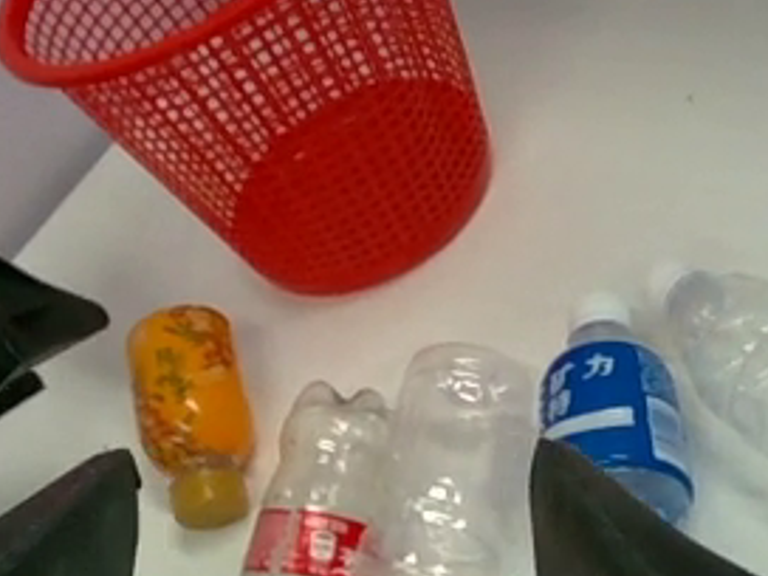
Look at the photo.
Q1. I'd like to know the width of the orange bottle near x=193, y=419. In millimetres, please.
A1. about 60 millimetres

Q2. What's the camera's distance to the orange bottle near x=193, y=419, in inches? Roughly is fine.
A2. about 23 inches

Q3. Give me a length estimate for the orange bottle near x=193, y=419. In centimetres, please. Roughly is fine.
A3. about 12 centimetres

